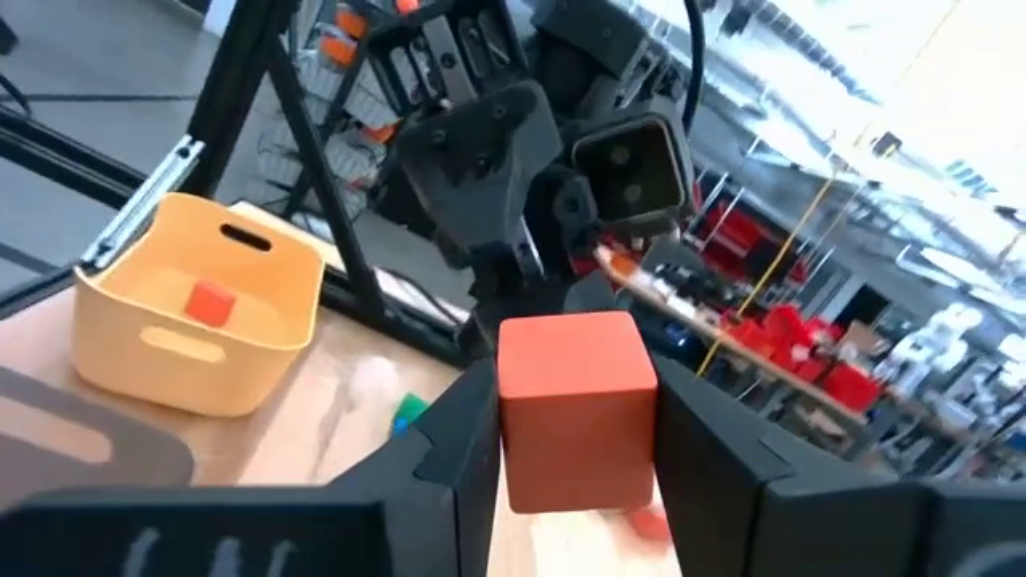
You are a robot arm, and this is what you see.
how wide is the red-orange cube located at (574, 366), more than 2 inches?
nope
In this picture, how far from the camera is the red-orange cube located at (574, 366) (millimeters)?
Approximately 94 millimeters.
